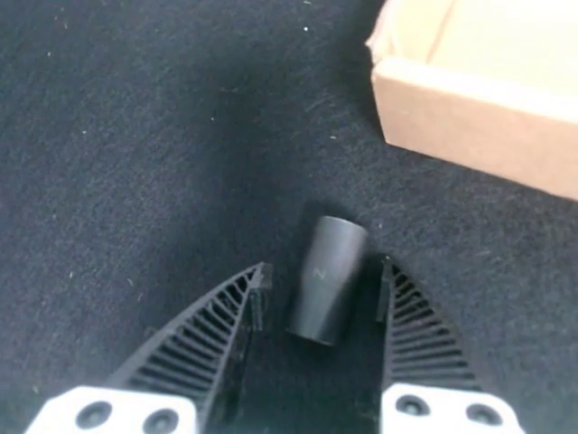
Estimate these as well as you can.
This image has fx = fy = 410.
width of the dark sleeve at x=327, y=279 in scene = 1.7 cm.
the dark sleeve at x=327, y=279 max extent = 4.2 cm.
